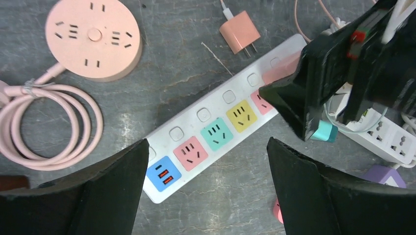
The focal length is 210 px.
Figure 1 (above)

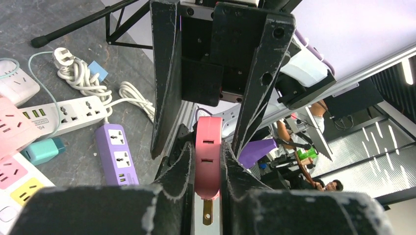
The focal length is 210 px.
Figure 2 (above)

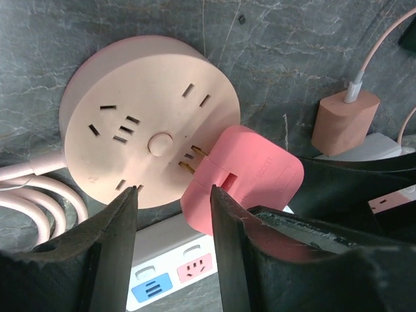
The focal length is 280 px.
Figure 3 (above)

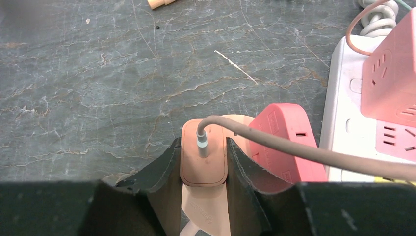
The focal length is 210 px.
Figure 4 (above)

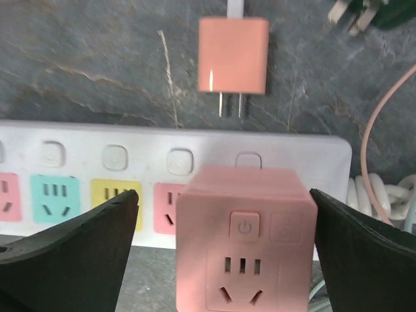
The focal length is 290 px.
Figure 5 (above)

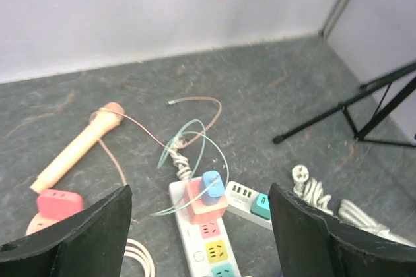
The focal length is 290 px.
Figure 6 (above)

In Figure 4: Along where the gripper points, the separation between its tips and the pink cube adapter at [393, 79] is 3 centimeters.
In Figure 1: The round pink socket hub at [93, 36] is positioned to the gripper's left.
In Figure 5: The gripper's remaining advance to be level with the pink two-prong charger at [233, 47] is 8 centimeters.
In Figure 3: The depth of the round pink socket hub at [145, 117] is 14 centimeters.
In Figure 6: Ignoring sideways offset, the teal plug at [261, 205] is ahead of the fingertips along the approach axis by 17 centimeters.
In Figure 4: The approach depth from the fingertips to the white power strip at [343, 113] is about 4 centimeters.
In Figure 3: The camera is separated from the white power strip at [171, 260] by 23 centimeters.
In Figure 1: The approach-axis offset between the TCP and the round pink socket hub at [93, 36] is 15 centimeters.
